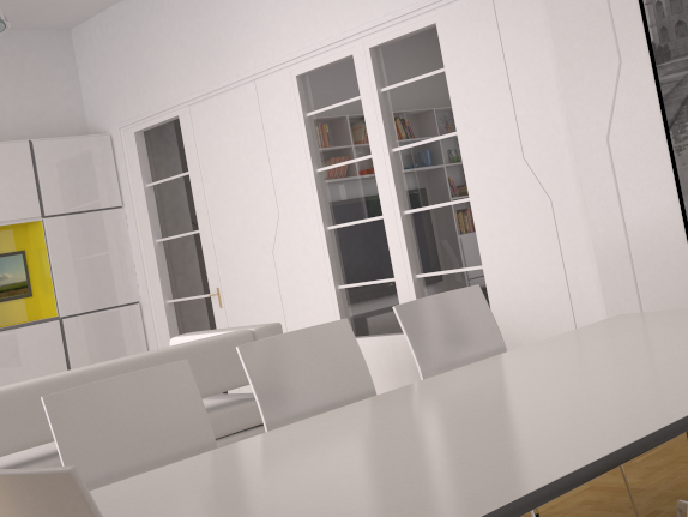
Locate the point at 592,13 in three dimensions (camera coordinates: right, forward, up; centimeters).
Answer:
(126, 526, 123)

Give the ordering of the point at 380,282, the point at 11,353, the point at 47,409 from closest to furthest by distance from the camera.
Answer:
the point at 47,409 < the point at 380,282 < the point at 11,353

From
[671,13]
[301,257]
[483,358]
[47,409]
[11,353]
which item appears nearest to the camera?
[47,409]

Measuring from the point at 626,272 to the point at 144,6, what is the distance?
4.90 m

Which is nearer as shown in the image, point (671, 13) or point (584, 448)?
point (584, 448)

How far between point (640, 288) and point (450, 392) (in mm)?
2614

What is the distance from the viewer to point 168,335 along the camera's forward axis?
896cm

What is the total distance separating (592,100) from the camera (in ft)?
17.5

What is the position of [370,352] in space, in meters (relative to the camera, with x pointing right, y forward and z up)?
(0.18, 7.13, -0.62)

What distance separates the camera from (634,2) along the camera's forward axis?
5.07 meters

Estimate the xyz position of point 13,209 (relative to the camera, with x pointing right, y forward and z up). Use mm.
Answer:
(-2633, 8573, 398)

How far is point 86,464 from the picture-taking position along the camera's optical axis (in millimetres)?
2979

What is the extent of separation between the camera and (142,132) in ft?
29.4

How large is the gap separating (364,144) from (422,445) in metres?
4.73

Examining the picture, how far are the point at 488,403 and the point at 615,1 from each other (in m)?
3.10

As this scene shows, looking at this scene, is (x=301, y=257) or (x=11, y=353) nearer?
(x=301, y=257)

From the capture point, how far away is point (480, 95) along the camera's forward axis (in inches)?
240

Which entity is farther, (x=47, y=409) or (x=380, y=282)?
(x=380, y=282)

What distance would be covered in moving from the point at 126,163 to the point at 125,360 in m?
4.49

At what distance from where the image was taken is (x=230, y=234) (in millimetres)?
8117

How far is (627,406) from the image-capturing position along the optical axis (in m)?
2.34

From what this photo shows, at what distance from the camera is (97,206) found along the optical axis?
29.7 ft

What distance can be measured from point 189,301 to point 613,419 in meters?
7.38
